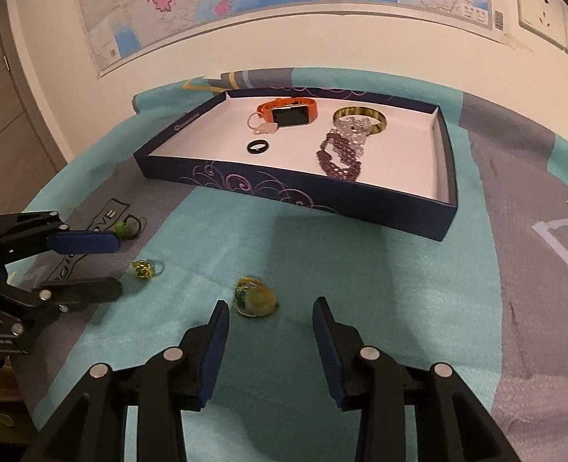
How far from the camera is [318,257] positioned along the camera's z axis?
0.153 m

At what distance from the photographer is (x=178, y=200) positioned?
213mm

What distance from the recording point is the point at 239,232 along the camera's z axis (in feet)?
0.575

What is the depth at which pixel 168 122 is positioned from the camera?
0.370 metres

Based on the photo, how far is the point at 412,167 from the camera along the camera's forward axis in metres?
0.202

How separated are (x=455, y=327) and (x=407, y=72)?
1.092ft

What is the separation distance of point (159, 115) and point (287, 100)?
0.942ft

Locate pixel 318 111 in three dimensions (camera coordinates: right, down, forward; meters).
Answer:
(0.044, -0.151, 0.293)

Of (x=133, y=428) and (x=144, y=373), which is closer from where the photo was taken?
(x=144, y=373)

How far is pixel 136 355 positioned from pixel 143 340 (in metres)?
0.011

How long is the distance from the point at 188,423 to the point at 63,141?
1527 millimetres

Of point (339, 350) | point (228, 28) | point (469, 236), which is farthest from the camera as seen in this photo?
point (228, 28)

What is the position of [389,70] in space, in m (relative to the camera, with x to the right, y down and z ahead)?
(0.154, -0.230, 0.287)

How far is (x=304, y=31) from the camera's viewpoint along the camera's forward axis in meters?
0.295

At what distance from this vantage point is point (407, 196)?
13.6 cm

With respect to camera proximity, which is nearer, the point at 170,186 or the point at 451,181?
the point at 451,181

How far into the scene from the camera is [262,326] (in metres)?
0.127
